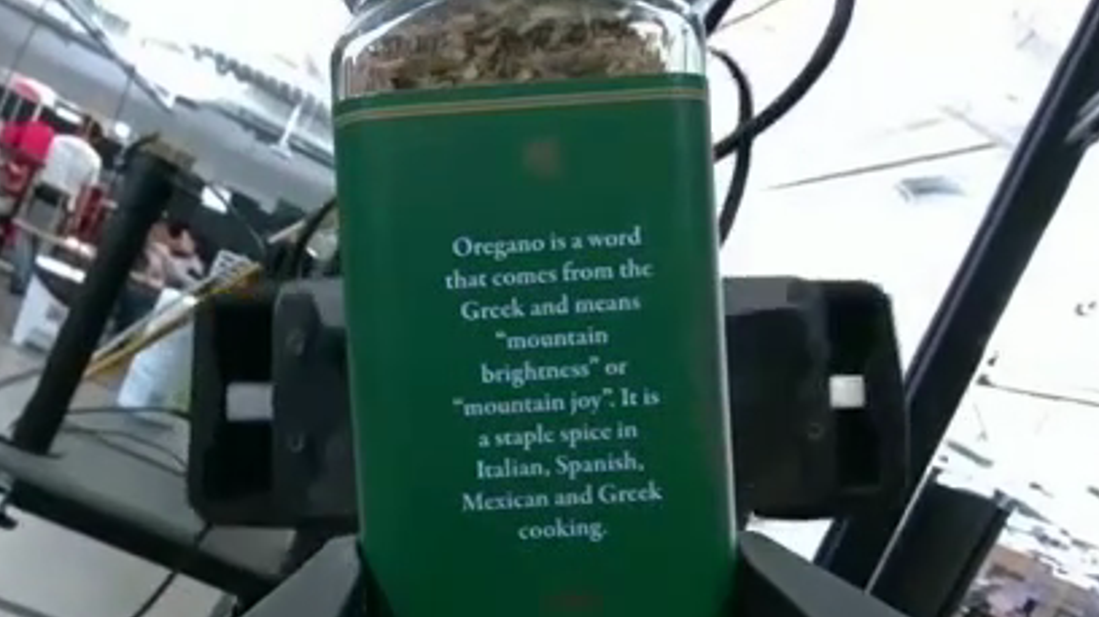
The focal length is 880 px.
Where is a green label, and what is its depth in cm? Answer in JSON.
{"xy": [526, 192], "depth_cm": 9.1}
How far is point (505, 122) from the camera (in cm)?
9.1
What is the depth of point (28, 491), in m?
1.045
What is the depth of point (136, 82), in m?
4.870
